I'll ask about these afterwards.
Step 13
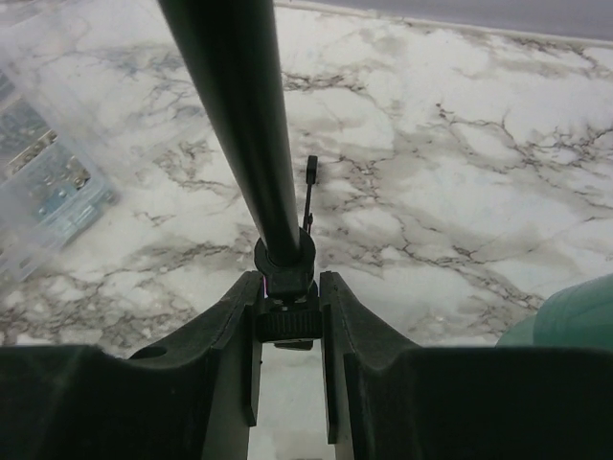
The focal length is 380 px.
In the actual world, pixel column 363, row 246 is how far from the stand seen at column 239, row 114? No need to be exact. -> 9 inches
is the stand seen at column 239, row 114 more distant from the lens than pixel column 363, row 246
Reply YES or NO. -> NO
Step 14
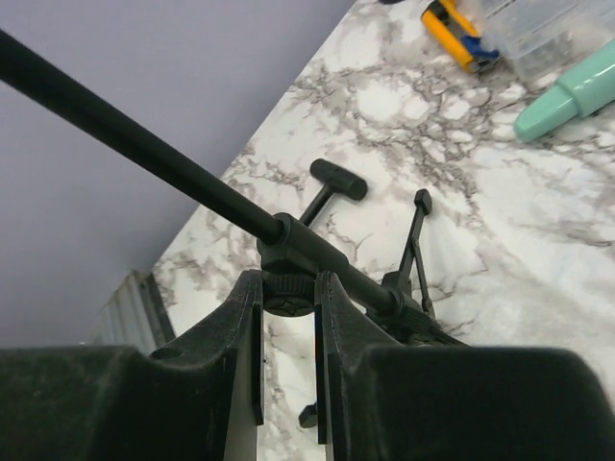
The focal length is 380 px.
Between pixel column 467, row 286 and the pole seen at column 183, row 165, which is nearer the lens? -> The pole seen at column 183, row 165
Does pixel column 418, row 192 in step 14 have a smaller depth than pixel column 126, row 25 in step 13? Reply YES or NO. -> YES
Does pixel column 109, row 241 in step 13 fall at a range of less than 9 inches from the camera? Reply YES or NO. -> NO
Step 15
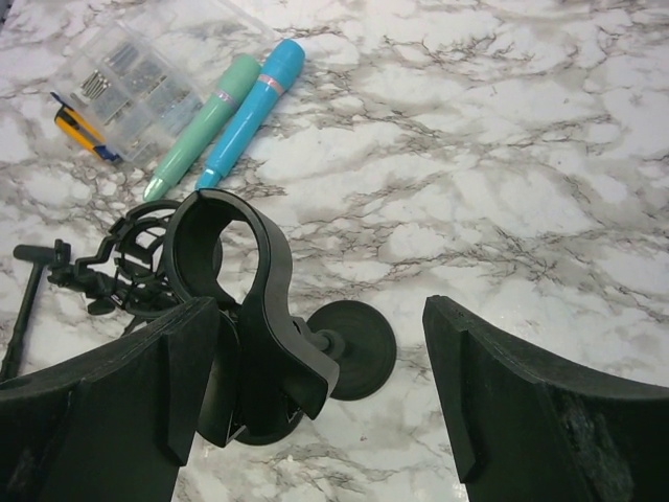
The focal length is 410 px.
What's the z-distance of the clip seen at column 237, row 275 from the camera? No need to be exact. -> 20 inches
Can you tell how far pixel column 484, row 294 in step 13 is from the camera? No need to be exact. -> 10 inches
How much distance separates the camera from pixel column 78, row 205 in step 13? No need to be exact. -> 12 inches
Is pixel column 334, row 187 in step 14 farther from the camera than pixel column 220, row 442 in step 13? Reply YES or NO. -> YES
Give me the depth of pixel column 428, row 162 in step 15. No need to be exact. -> 20 inches
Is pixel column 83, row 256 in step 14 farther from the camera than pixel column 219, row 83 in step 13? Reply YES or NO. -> YES
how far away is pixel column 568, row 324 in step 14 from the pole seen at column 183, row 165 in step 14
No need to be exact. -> 8 inches
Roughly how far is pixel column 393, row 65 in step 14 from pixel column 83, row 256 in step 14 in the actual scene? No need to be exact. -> 19 inches
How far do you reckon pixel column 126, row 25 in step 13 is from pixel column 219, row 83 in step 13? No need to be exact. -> 15 inches
